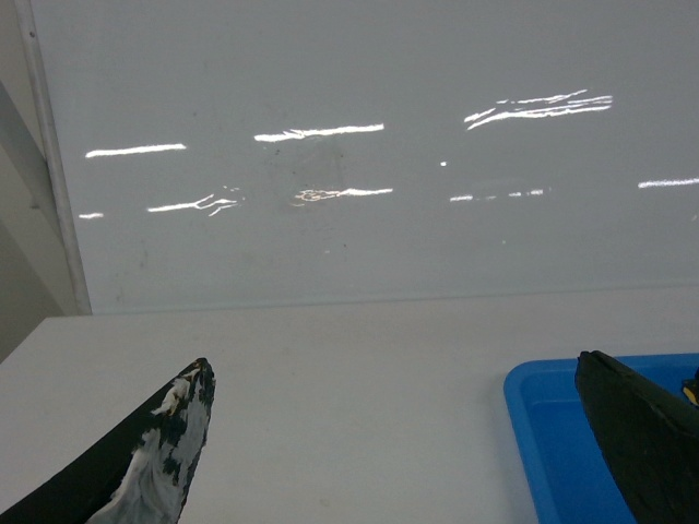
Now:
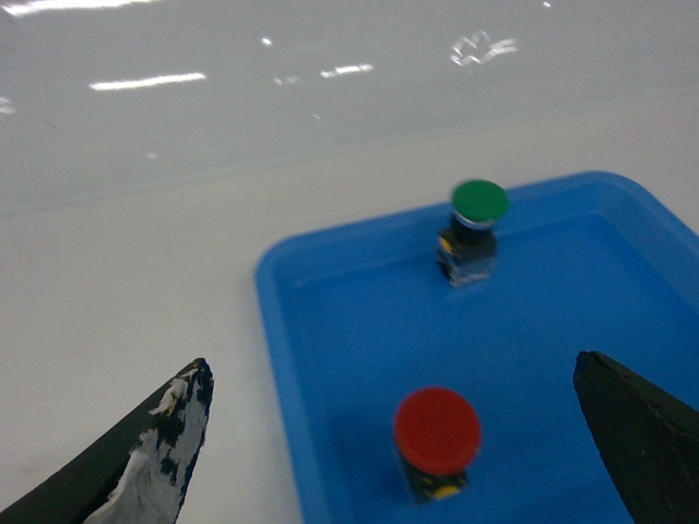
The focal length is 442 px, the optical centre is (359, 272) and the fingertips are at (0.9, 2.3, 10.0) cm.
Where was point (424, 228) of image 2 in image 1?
[663, 375]
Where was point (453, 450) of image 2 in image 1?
out of view
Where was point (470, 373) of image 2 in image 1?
out of view
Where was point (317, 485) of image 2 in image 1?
out of view
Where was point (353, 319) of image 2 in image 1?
[588, 445]
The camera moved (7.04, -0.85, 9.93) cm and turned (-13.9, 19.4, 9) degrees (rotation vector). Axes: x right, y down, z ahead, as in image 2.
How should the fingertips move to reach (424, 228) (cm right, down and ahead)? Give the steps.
Match in image 1: (663, 375)
Lens distortion: small
Corrected for the turn = (663, 375) rotated by (13.9, -19.4, -9) degrees = (478, 228)
Shift in x = 478 − 424 = 54 px
Pixels from centre = 478 − 359 = 119 px
Depth = (focal length × move right − pixels from centre × move ahead) / shift = (442 × 7.04 − 119 × 9.93) / 54 = (3111.68 − 1181.67) / 54 = 1930.01 / 54 = 35.7 cm
Right of the camera = (x − centre x) × depth / focal length = (424 − 359) × 35.7 / 442 = 5.2 cm
Down from the camera = (y − centre y) × depth / focal length = (228 − 272) × 35.7 / 442 = -3.6 cm
From the fingertips = (right, down, depth) − fingertips = (5.2, -3.6, 35.7) − (0.9, 2.3, 10.0) = (4.3, -5.9, 25.7) cm
If I closed now, would that point be between the fingertips? no
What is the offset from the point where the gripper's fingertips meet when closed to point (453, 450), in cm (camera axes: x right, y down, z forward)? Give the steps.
Match in image 1: out of view, so can't triangulate
Depth by eye ≈ 19.0 cm
Right of the camera = (x − centre x) × depth / focal length = (453 − 359) × 19.0 / 442 = 4.0 cm
Down from the camera = (y − centre y) × depth / focal length = (450 − 272) × 19.0 / 442 = 7.7 cm
From the fingertips = (right, down, depth) − fingertips = (4.0, 7.7, 19.0) − (0.9, 2.3, 10.0) = (3.1, 5.4, 9.0) cm
If I closed now, would that point be between the fingertips? no
